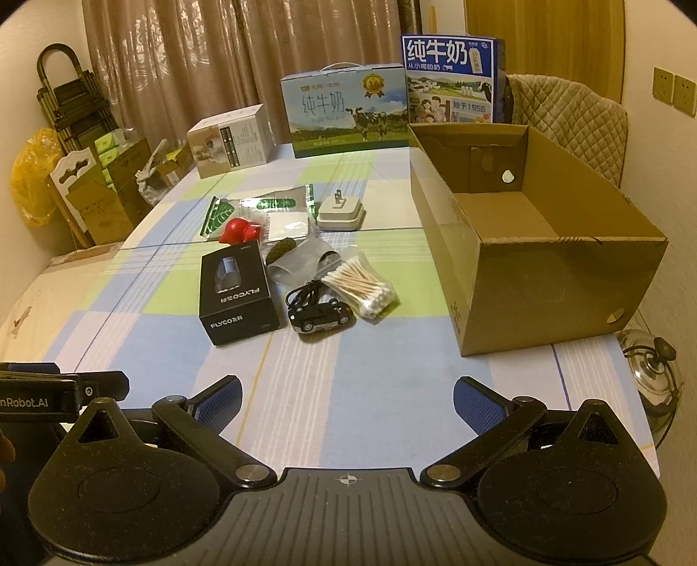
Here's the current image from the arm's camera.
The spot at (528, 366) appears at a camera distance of 0.275 m.
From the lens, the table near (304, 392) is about 0.290 m away.
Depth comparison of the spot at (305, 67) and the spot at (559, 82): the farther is the spot at (305, 67).
